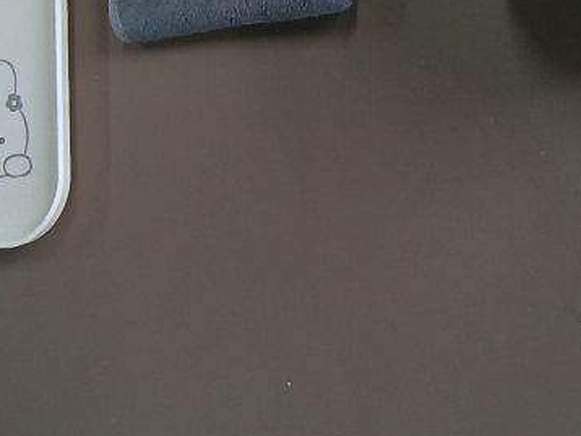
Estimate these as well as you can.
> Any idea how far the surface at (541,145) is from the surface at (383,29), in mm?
About 84mm.
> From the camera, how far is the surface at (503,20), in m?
About 0.299m.
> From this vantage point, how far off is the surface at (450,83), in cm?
About 30.9cm.
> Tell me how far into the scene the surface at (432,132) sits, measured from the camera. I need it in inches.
About 12.3in.
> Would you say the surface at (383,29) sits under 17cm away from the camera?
No.
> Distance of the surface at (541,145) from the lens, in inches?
About 11.6in.
